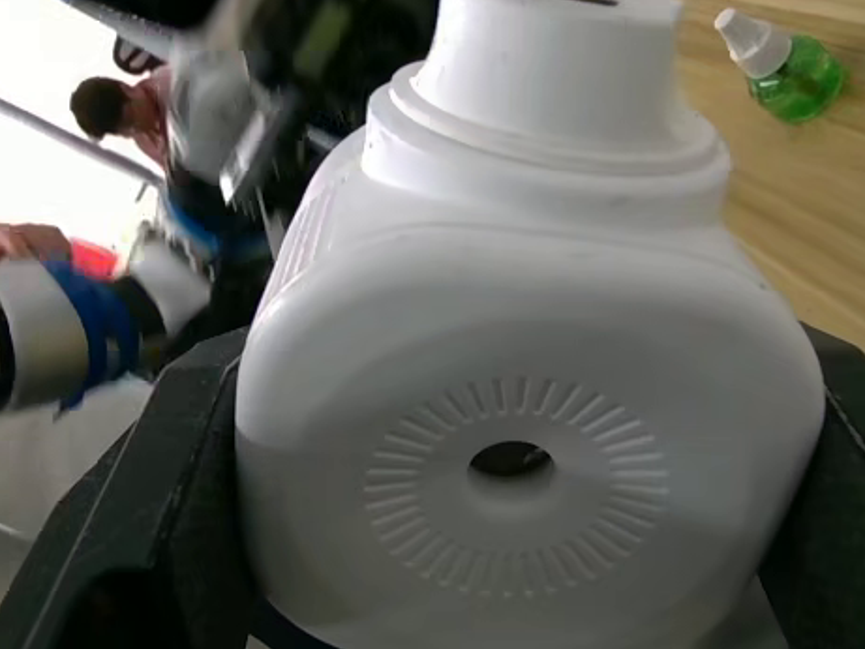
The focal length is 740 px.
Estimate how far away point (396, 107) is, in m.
0.072
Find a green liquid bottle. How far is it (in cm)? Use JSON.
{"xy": [794, 77], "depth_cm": 41.0}
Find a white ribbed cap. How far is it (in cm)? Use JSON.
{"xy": [760, 45], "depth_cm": 40.1}
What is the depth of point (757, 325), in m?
0.064
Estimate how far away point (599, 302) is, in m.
0.063
